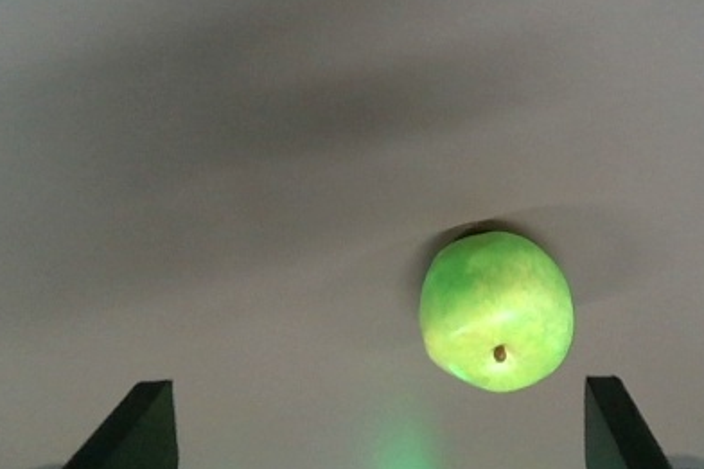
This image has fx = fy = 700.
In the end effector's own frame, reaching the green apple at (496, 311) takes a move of 0.048m to the right, 0.048m down and 0.179m forward.
